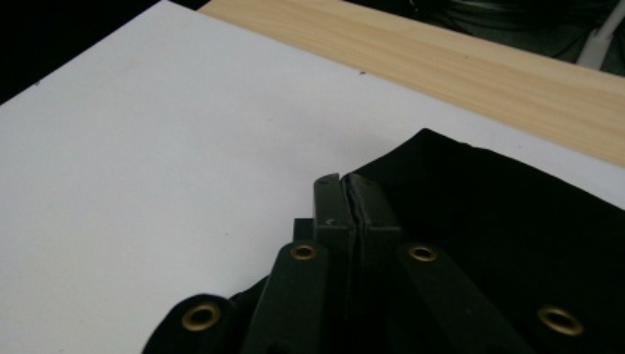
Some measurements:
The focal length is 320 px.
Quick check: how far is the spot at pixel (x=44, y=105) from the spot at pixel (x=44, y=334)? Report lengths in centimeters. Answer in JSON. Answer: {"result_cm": 15.8}
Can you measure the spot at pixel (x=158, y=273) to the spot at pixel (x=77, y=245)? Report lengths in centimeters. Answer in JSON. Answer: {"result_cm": 4.8}
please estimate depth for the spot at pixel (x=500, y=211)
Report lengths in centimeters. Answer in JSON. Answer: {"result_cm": 12.4}
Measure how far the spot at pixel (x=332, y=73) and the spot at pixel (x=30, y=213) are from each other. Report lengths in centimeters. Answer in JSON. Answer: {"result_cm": 18.7}
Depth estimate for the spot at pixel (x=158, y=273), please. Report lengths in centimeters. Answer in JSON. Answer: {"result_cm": 14.3}
